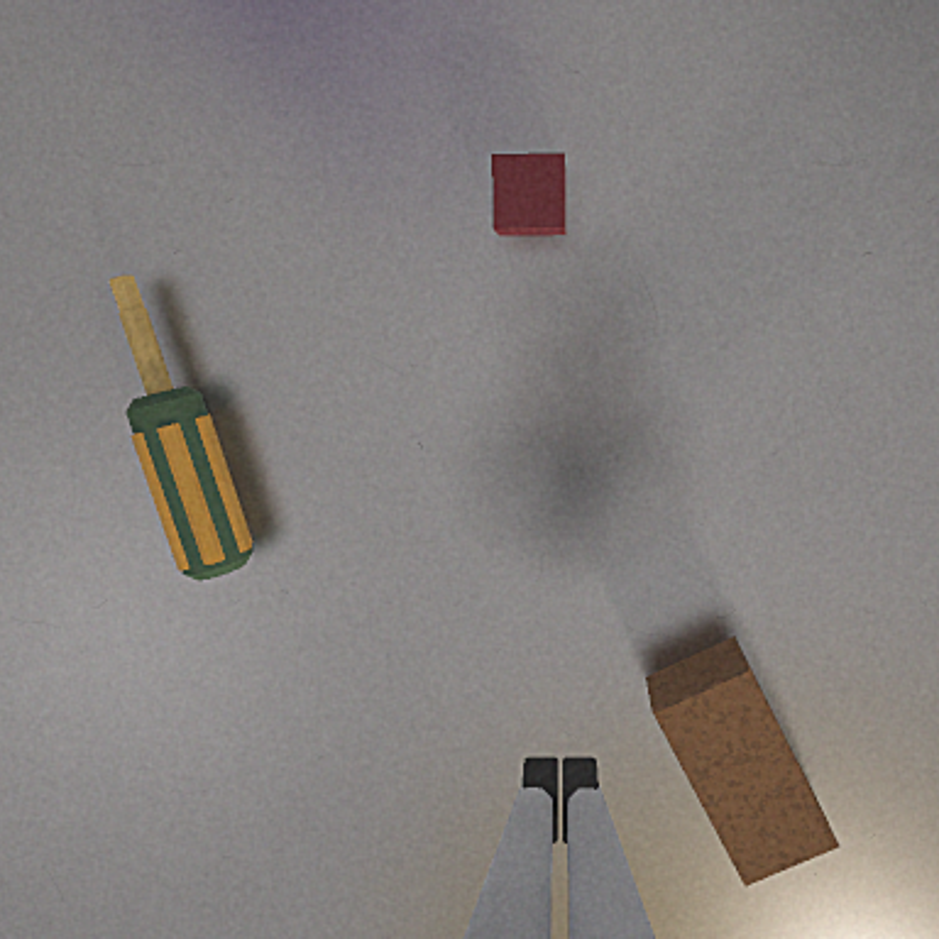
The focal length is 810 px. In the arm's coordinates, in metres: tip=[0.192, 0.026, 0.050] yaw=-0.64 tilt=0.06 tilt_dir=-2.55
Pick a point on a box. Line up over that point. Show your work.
Box: pixel (739, 761)
Going straight down, the gripper lands at: (566, 623)
Error right in the picture ~ 0.053 m
Error up in the picture ~ -0.034 m
Picture right, in the arm's axes = (cos(yaw), sin(yaw)) = (cos(-0.64), sin(-0.64)) = (0.802, -0.597)
Picture up, in the arm's axes = (-sin(yaw), cos(yaw)) = (0.597, 0.802)
Move = error right * picture right + error up * picture up = 0.053 * (0.802, -0.597) + (-0.034) * (0.597, 0.802) = (0.022, -0.059) m
Target = tip + move = (0.192, 0.026) + (0.022, -0.059) = (0.214, -0.033) m
Distance to move = sqrt(0.022**2 + (-0.059)**2) = 0.063 m
Lined up before the move (within 0.02 m)? 0.063 >= 0.02, so no
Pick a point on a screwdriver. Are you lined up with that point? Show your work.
Screwdriver: pixel (182, 456)
Going straight down, the gripper lands at: (566, 623)
Error right in the picture ~ -0.112 m
Error up in the picture ~ 0.059 m
Picture right, in the arm's axes = (cos(yaw), sin(yaw)) = (cos(-0.64), sin(-0.64)) = (0.802, -0.597)
Picture up, in the arm's axes = (-sin(yaw), cos(yaw)) = (0.597, 0.802)
Move = error right * picture right + error up * picture up = -0.112 * (0.802, -0.597) + 0.059 * (0.597, 0.802) = (-0.055, 0.114) m
Target = tip + move = (0.192, 0.026) + (-0.055, 0.114) = (0.137, 0.140) m
Distance to move = sqrt((-0.055)**2 + 0.114**2) = 0.127 m
Lined up (within 0.02 m)? 0.127 >= 0.02, so no
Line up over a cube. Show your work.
Cube: pixel (529, 194)
Going straight down, the gripper lands at: (566, 623)
Error right in the picture ~ -0.011 m
Error up in the picture ~ 0.132 m
Picture right, in the arm's axes = (cos(yaw), sin(yaw)) = (cos(-0.64), sin(-0.64)) = (0.802, -0.597)
Picture up, in the arm's axes = (-sin(yaw), cos(yaw)) = (0.597, 0.802)
Move = error right * picture right + error up * picture up = -0.011 * (0.802, -0.597) + 0.132 * (0.597, 0.802) = (0.070, 0.112) m
Target = tip + move = (0.192, 0.026) + (0.070, 0.112) = (0.262, 0.138) m
Distance to move = sqrt(0.070**2 + 0.112**2) = 0.132 m
Lined up before the move (within 0.02 m)? 0.132 >= 0.02, so no
